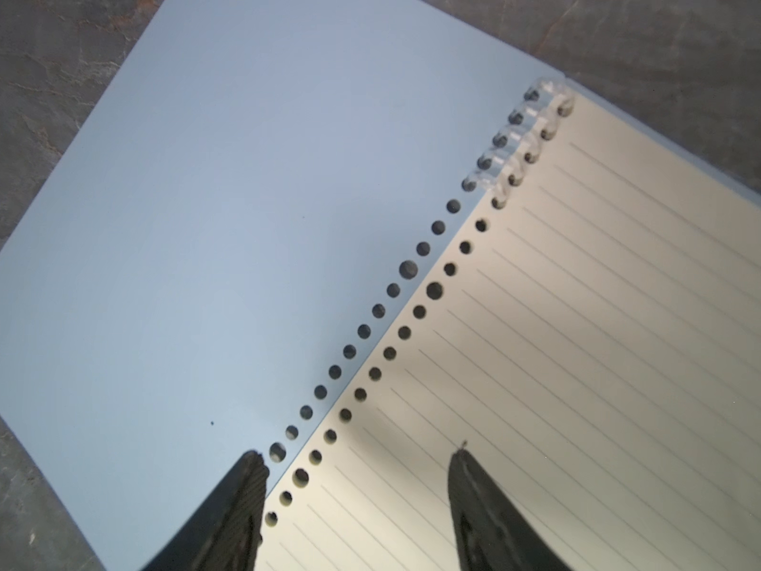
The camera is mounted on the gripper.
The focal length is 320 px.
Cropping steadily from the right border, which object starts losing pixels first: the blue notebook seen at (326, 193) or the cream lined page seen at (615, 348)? the cream lined page
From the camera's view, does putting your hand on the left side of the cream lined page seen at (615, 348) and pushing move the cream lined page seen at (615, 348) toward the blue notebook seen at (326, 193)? no
